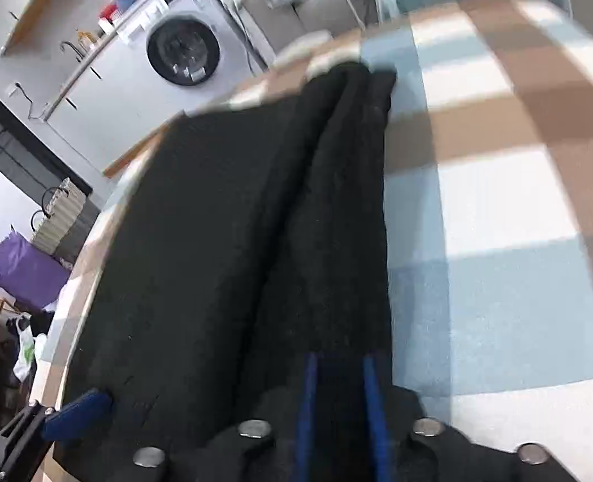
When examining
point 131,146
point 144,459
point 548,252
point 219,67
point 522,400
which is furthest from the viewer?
point 131,146

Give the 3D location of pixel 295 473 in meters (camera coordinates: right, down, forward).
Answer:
(-0.001, 0.049, 0.062)

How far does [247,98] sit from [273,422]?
464mm

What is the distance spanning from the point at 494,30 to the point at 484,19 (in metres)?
0.04

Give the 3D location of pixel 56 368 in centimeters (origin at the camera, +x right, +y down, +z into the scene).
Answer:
(-31.5, 15.0, 34.5)

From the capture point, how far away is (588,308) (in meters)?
0.10

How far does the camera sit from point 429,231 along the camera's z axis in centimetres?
17.1

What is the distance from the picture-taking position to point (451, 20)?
0.33 m

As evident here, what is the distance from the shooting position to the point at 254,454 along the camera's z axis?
0.07m

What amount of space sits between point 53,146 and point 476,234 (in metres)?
3.26

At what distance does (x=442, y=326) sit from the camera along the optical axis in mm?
138

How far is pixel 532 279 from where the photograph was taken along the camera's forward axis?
12.7 centimetres

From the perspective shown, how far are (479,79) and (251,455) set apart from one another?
11.46 inches

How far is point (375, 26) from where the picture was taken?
419mm

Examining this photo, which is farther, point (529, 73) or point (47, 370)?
point (47, 370)

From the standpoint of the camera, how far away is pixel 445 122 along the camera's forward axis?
219 millimetres

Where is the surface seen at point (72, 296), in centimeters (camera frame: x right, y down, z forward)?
(-33.5, 7.1, 43.0)

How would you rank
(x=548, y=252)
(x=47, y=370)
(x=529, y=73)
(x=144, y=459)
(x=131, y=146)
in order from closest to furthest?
(x=144, y=459), (x=548, y=252), (x=529, y=73), (x=47, y=370), (x=131, y=146)

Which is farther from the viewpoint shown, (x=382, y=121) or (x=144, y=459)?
(x=382, y=121)

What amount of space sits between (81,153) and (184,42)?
58.42 inches

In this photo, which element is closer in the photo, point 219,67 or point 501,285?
point 501,285

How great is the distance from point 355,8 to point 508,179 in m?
1.60

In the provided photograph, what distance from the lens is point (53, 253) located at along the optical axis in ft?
4.65
